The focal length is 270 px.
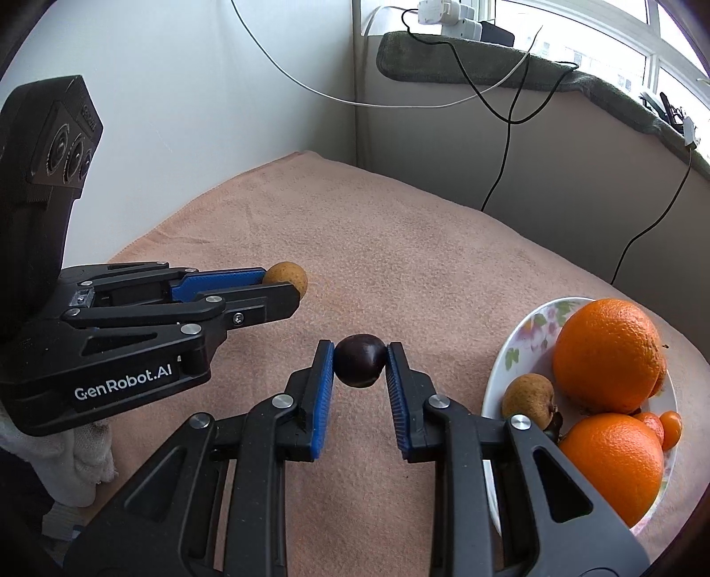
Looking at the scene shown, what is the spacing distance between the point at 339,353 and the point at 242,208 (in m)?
0.230

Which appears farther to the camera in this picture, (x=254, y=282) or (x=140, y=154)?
(x=140, y=154)

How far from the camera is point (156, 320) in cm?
7.4

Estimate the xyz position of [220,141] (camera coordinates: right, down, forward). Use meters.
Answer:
(-0.166, -0.169, 0.272)

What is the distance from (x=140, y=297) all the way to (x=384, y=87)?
17.47 inches

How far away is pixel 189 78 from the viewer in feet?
0.630

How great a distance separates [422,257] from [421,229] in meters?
0.040

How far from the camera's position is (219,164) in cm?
28.8

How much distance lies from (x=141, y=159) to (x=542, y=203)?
50.3 cm

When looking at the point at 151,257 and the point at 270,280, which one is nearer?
the point at 270,280

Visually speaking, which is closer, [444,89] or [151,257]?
[151,257]

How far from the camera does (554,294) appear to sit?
18.5 cm

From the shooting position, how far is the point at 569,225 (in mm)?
296

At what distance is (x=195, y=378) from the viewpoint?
0.069 m

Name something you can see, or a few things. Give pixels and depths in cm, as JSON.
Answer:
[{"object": "dark purple fruit", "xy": [360, 361], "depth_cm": 10.8}, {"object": "small brown fruit", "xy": [528, 400], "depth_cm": 9.2}, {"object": "floral-rimmed plate", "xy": [528, 329], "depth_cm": 13.4}]

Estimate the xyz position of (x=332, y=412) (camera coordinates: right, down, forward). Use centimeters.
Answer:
(-1.3, 7.3, 13.8)

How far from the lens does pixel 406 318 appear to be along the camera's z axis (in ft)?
0.585

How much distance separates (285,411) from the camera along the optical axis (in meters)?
0.073
